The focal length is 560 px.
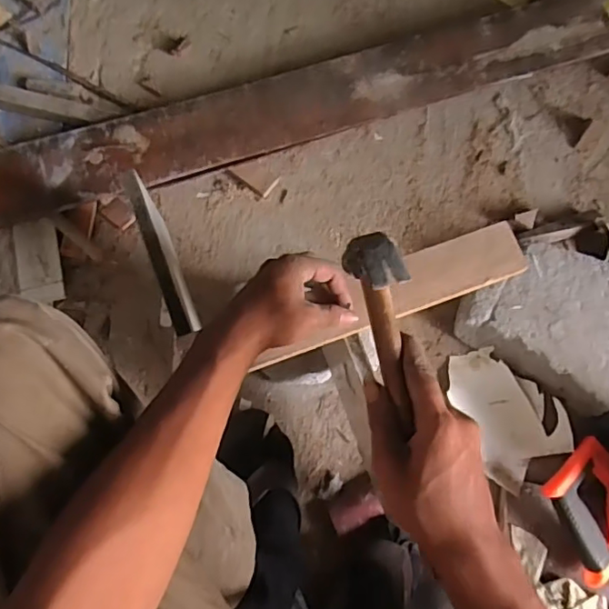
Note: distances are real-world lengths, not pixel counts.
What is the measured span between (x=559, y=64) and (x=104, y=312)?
79.2 cm

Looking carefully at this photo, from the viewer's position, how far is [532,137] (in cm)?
88.0

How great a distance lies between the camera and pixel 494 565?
357 millimetres

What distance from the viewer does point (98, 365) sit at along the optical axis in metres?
0.374

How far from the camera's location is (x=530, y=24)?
2.919 ft

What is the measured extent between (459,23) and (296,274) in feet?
2.030

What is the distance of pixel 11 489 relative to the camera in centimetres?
32.3

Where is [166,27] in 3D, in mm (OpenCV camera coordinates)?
(-224, -450, 895)

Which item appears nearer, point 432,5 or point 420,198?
point 420,198

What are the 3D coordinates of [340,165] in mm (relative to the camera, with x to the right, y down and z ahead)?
(53, -209, 845)

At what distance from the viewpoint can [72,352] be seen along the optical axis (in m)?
0.362

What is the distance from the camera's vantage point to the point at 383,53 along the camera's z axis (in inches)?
33.28

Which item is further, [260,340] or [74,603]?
[260,340]

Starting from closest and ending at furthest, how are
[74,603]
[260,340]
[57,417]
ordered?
1. [74,603]
2. [57,417]
3. [260,340]

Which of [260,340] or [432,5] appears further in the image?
[432,5]

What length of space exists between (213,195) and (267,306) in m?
0.399

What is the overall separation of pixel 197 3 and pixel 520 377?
76.8 centimetres

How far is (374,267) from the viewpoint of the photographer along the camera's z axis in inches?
14.74

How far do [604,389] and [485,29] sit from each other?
0.563 m

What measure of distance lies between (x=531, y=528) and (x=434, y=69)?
65.3 centimetres

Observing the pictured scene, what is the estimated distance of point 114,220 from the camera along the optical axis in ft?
2.641

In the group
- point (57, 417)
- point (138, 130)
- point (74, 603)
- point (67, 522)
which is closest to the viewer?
point (74, 603)

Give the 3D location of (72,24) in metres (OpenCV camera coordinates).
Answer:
(-0.375, -0.452, 0.879)
